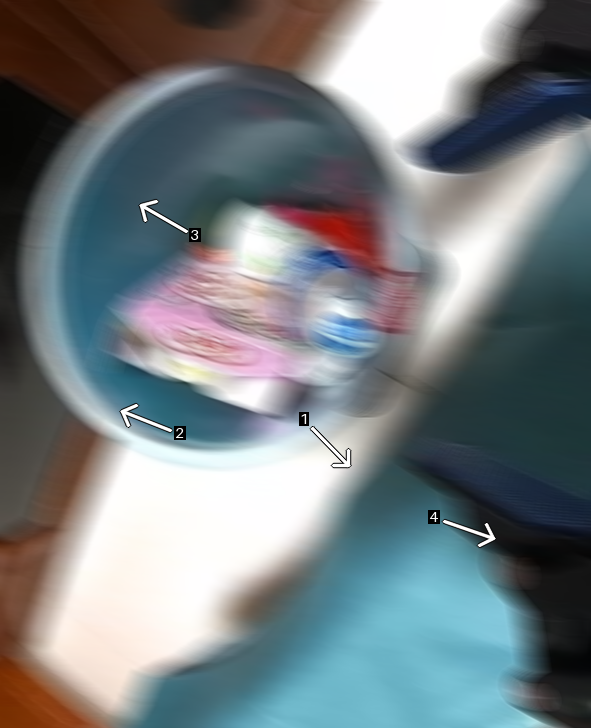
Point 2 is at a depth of 26.2 centimetres.
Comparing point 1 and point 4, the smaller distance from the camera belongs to point 4.
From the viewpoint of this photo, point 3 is 32.3 centimetres away.
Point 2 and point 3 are 16.2 centimetres apart.
